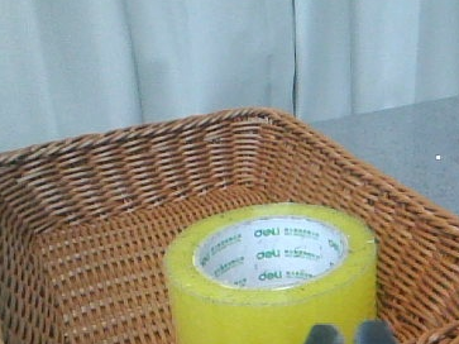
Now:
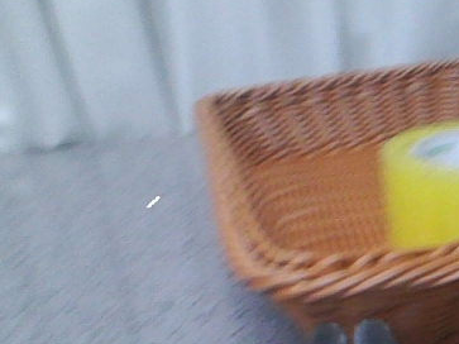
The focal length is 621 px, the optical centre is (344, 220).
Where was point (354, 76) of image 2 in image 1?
[146, 129]
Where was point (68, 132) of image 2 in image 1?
out of view
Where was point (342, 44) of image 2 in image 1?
[135, 74]
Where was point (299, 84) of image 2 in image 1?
[84, 141]
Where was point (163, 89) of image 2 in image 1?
out of view
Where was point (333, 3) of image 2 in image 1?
[120, 33]
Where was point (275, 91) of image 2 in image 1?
[55, 151]
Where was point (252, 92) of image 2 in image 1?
[28, 154]
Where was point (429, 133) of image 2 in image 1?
[216, 227]
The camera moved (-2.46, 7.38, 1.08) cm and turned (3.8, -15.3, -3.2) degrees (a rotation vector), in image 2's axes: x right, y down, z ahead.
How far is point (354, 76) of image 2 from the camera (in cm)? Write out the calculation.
Same point in image 1: (146, 129)
Lens distortion: small
Without the rotation = (146, 129) rotated by (-3.8, 15.3, 3.2) degrees = (323, 168)
Parallax in y = 168 - 76 = 92 px
Pixels from centre = 168 - 220 = -52 px
Depth = (focal length * move down - pixels from centre * move ahead) / parallax = (621 * 7.38 - (-52) * 1.08) / 92 = (4582.98 - (-56.16)) / 92 = 4639.14 / 92 = 50.4 cm
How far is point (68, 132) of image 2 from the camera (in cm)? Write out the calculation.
Same point in image 1: out of view, so can't triangulate
Depth ≈ 60.4 cm
